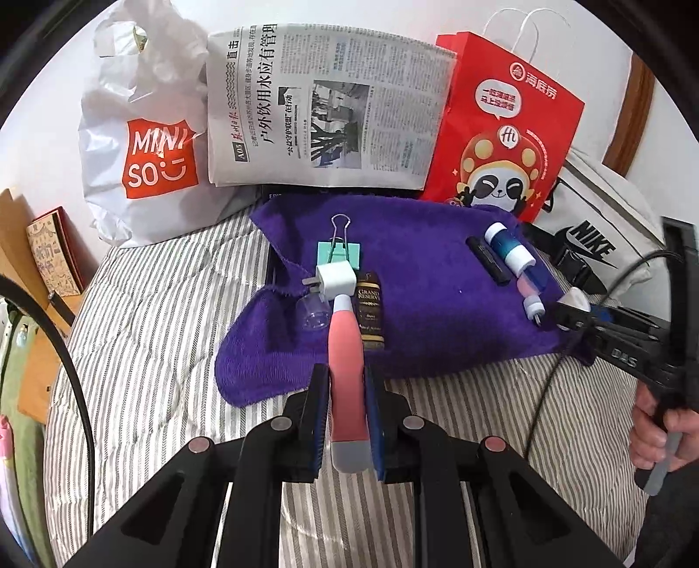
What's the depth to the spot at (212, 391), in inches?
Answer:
7 in from the camera.
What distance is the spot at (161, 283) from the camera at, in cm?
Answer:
The spot at (161, 283) sits about 24 cm away.
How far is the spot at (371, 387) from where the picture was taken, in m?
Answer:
0.10 m or so.
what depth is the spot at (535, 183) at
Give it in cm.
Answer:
31 cm, roughly.
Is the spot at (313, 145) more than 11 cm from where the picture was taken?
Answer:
yes
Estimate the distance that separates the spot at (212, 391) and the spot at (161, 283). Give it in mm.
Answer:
I'd say 141 mm.
